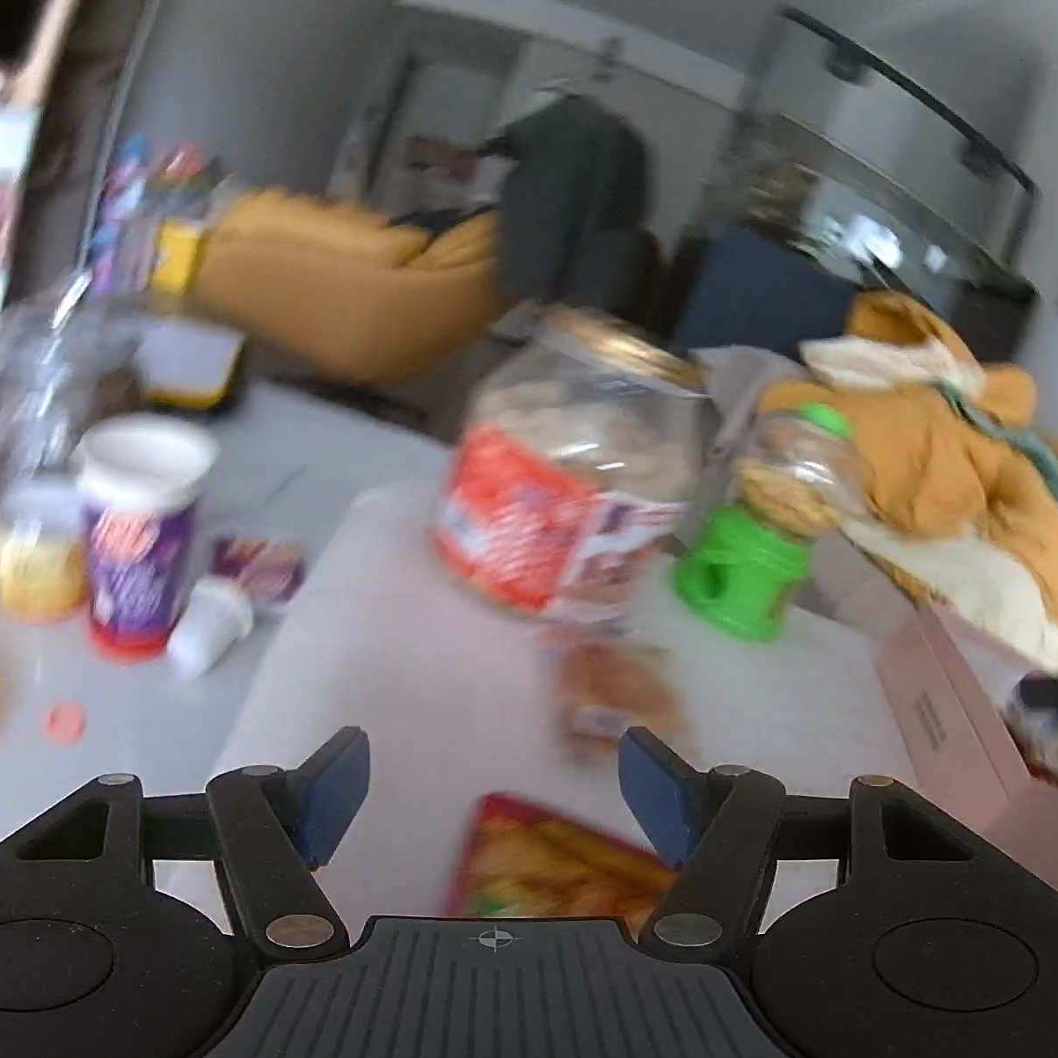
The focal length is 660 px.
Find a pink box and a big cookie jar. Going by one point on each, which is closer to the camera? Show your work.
Pink box: at (937, 728), depth ≈ 32.1 cm
Big cookie jar: at (576, 466), depth ≈ 28.8 cm
Depths: 28.8 < 32.1
Closer to the camera: big cookie jar
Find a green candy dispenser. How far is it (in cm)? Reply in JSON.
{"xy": [800, 466], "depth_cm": 35.5}
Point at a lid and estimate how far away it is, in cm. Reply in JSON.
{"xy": [610, 339], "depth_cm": 28.1}
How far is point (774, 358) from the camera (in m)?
1.308
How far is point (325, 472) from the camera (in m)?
0.645
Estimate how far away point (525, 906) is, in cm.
17.1
